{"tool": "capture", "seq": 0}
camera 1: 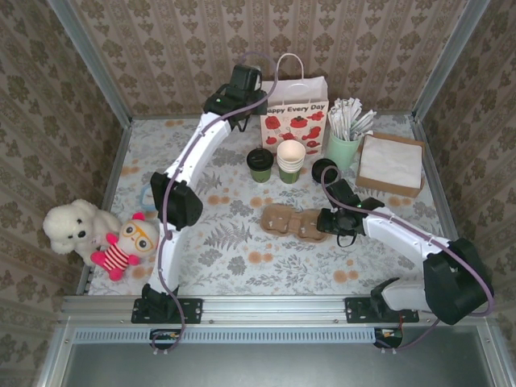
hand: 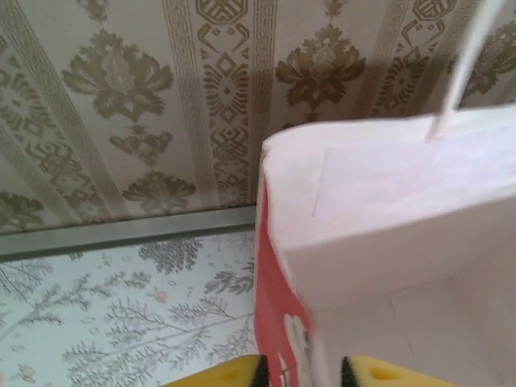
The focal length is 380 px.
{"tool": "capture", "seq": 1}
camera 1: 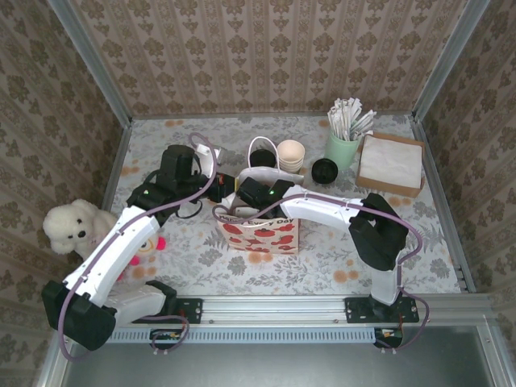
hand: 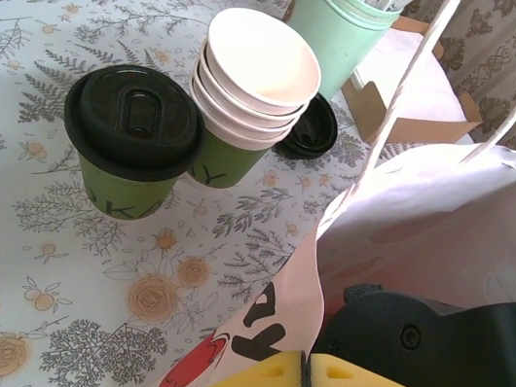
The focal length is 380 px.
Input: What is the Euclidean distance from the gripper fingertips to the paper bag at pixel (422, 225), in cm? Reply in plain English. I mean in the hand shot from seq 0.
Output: The distance from the fingertips to the paper bag at pixel (422, 225) is 15.9 cm.
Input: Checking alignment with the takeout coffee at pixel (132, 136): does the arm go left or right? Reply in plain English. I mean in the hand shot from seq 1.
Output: Measured against the claw, the takeout coffee at pixel (132, 136) lies left.
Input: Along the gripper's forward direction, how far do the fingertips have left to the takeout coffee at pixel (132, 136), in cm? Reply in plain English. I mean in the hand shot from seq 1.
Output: Ignoring sideways offset, the takeout coffee at pixel (132, 136) is ahead of the fingertips along the gripper's axis by 17.4 cm.
